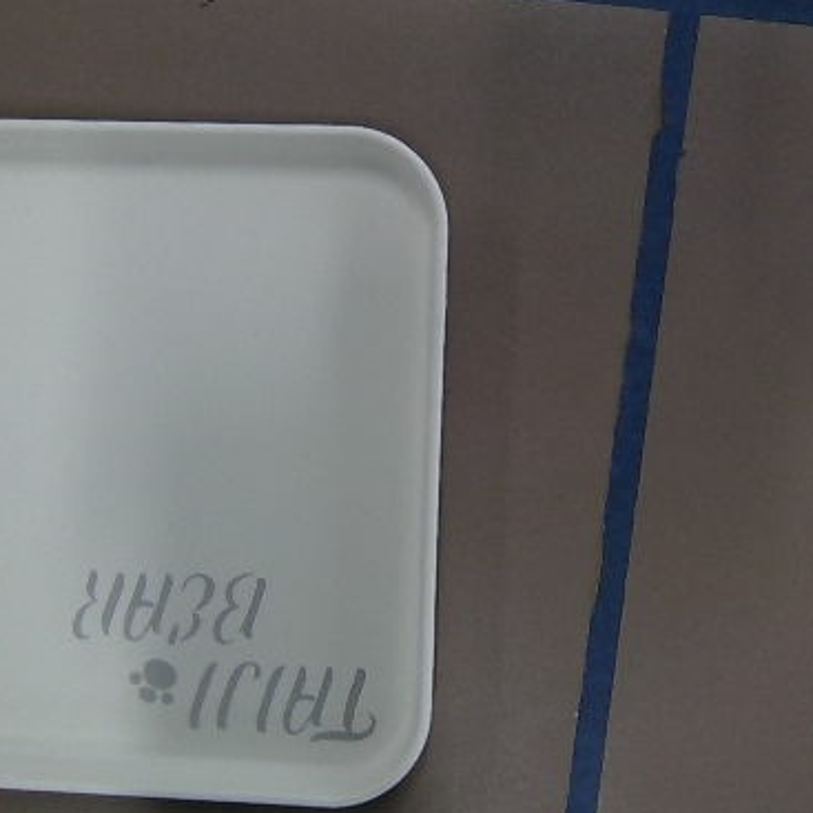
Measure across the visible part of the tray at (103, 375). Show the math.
Real size: about 22.4 cm
Edge pixels: (91, 791), (105, 122)
Size in pixels = sqrt((105 - 91)^2 + (791 - 122)^2) = 669 px
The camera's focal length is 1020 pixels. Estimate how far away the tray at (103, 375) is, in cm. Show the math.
Distance = focal length * real size / size in pixels = 1020 * 22.4 / 669 = 34.2 cm
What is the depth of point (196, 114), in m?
0.346
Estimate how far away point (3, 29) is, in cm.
34.8
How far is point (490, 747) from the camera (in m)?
0.344
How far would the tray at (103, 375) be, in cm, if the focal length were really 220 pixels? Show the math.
Distance = focal length * real size / size in pixels = 220 * 22.4 / 669 = 7.4 cm
